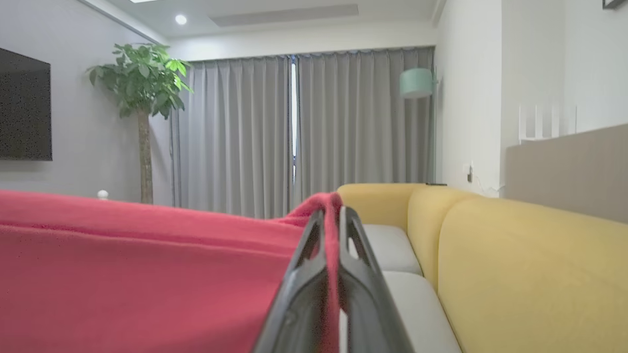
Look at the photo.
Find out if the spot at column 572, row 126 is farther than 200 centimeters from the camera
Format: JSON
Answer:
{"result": false}
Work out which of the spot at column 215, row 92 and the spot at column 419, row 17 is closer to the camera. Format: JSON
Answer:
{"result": "spot at column 419, row 17"}
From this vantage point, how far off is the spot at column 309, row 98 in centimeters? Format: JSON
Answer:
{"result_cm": 358}
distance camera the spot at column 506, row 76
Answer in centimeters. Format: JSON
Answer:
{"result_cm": 143}
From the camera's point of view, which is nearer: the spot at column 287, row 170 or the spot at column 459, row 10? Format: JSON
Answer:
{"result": "spot at column 459, row 10"}
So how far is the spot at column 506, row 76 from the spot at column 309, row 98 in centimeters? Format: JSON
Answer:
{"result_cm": 237}
